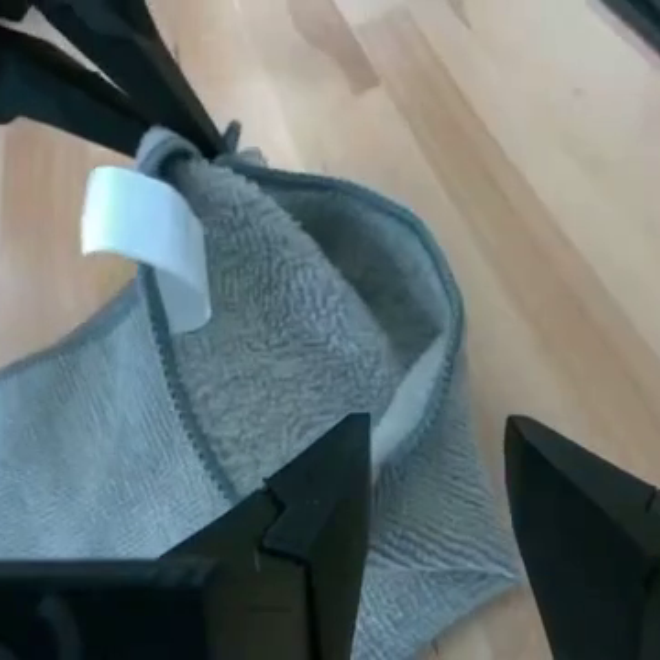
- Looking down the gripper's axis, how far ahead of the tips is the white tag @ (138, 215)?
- Approx. 0.022 metres.
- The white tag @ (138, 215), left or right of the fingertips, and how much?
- 0.059 metres left.
